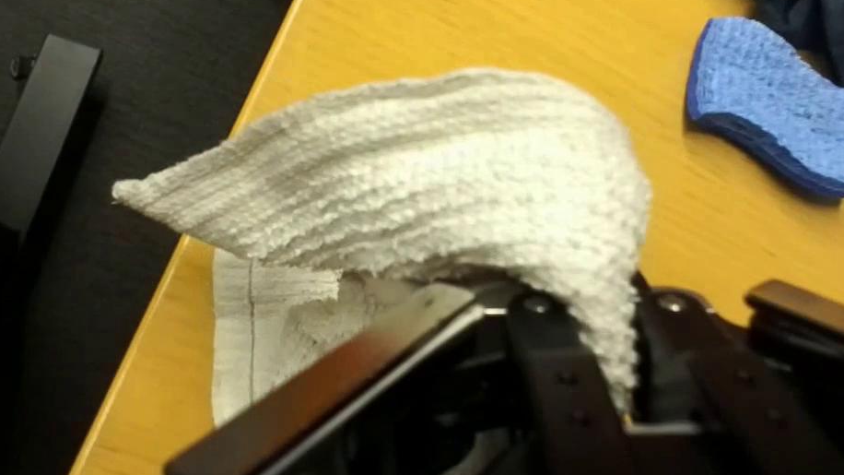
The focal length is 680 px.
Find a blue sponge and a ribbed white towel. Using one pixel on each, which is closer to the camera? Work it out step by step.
Blue sponge: pixel (781, 107), depth ≈ 35.4 cm
Ribbed white towel: pixel (455, 170), depth ≈ 15.2 cm
Depths: 15.2 < 35.4
Closer: ribbed white towel
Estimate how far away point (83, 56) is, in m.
0.90
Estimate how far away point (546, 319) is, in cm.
12.5
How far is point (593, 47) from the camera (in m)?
0.35
